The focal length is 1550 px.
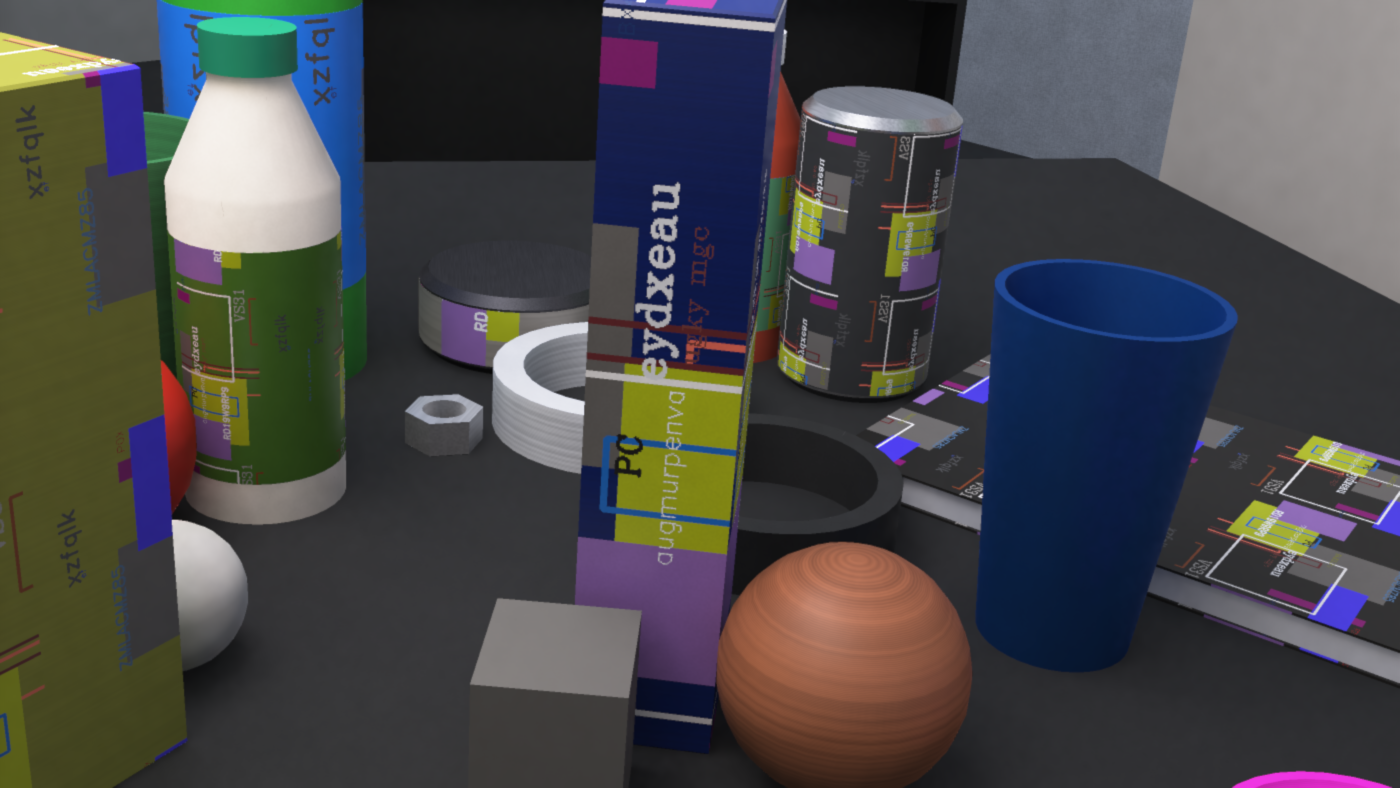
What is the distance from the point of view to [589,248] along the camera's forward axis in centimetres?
82.1

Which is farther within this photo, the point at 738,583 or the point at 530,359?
the point at 530,359

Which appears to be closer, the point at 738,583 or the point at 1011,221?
the point at 738,583

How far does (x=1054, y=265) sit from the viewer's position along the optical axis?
1.575 ft

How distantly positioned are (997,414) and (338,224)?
0.222 m

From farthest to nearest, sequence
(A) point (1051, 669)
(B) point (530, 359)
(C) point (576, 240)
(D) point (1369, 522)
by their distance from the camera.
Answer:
(C) point (576, 240), (B) point (530, 359), (D) point (1369, 522), (A) point (1051, 669)

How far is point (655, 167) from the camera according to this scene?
0.361 meters

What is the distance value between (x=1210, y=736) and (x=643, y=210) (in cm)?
23.1

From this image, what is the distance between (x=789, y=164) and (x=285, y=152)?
0.244 meters

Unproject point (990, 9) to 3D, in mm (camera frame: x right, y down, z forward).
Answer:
(679, -899, 3620)

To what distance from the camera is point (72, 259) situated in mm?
339

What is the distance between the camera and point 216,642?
43.0 centimetres

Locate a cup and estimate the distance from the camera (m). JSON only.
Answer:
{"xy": [1087, 450], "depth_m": 0.439}

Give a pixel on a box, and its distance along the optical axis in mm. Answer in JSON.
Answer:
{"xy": [674, 333], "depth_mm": 377}

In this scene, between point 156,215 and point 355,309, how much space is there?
127mm

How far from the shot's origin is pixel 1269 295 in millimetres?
832

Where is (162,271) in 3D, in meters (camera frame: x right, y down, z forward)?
(-0.183, -0.042, 0.527)

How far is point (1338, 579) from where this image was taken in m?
0.516

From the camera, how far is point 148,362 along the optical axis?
36.5 cm
